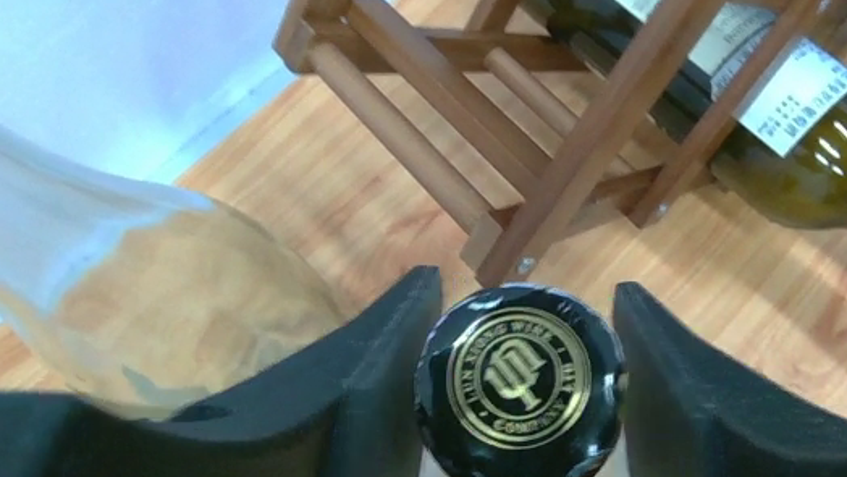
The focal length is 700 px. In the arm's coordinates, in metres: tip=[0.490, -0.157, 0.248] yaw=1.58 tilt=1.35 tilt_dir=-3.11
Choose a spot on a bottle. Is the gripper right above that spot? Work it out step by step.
Bottle: at (529, 400)
Going straight down, the gripper lands at: (578, 448)
Gap right in the picture ≈ 0.005 m, after correcting for the viewing angle (in raw pixels, the point is left of the landing spot)
Gap up in the picture ≈ -0.030 m, after correcting for the viewing angle (in raw pixels, the point is above the landing spot)
Picture right, in the arm's axes = (cos(yaw), sin(yaw)) = (cos(1.58), sin(1.58)) = (-0.009, 1.000)
Picture up, in the arm's axes = (-sin(yaw), cos(yaw)) = (-1.000, -0.009)
Move = gap right × picture right + gap up × picture up = 0.005 × (-0.009, 1.000) + (-0.030) × (-1.000, -0.009) = (0.030, 0.005) m
Target = tip + move = (0.490, -0.157) + (0.030, 0.005) = (0.520, -0.152) m
Distance to move = √(0.030² + 0.005²) = 0.030 m
Lined up (within 0.02 m)? 0.030 ≥ 0.02, so no
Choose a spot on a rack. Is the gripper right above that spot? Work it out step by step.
Rack: at (348, 39)
Going straight down, the gripper lands at: (578, 448)
Gap right in the picture ≈ -0.076 m
Gap up in the picture ≈ 0.121 m
Picture right, in the arm's axes = (cos(yaw), sin(yaw)) = (cos(1.58), sin(1.58)) = (-0.009, 1.000)
Picture up, in the arm's axes = (-sin(yaw), cos(yaw)) = (-1.000, -0.009)
Move = gap right × picture right + gap up × picture up = -0.076 × (-0.009, 1.000) + 0.121 × (-1.000, -0.009) = (-0.120, -0.077) m
Target = tip + move = (0.490, -0.157) + (-0.120, -0.077) = (0.370, -0.234) m
Distance to move = √((-0.120)² + (-0.077)²) = 0.143 m
Lined up (within 0.02 m)? 0.143 ≥ 0.02, so no
